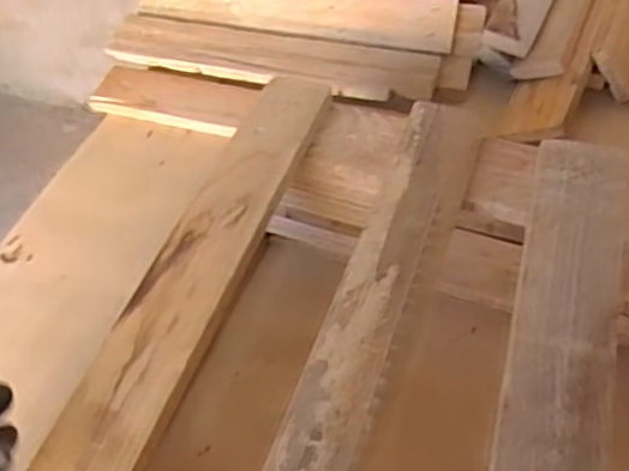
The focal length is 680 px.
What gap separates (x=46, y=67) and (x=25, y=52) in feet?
0.19

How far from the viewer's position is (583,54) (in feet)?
2.08

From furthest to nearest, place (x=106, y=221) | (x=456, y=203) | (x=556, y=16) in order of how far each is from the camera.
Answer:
(x=556, y=16)
(x=106, y=221)
(x=456, y=203)

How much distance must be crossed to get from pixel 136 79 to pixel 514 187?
1.392 feet

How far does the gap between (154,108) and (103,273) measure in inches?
7.68

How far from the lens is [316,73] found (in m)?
0.67

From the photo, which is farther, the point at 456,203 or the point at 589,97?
the point at 589,97

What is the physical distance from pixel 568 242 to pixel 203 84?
0.42m

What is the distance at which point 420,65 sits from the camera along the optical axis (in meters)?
0.67

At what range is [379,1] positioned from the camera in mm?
691

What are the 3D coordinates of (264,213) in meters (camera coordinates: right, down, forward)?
(-0.031, -0.013, 0.420)

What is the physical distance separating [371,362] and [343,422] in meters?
0.04

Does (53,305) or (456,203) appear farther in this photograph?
(53,305)

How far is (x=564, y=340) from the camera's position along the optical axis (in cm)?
36.0

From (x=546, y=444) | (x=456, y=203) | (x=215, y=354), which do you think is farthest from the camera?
(x=215, y=354)

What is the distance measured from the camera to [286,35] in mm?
709

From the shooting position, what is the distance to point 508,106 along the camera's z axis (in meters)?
0.65

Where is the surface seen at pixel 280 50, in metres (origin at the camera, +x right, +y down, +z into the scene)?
(-0.036, -0.191, 0.701)

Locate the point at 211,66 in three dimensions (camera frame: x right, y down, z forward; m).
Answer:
(-0.107, -0.176, 0.702)

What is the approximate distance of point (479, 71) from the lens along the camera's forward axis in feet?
2.26

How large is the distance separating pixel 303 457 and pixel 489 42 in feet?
1.55

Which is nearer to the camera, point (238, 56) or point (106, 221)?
point (106, 221)

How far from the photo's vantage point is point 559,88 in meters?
0.62
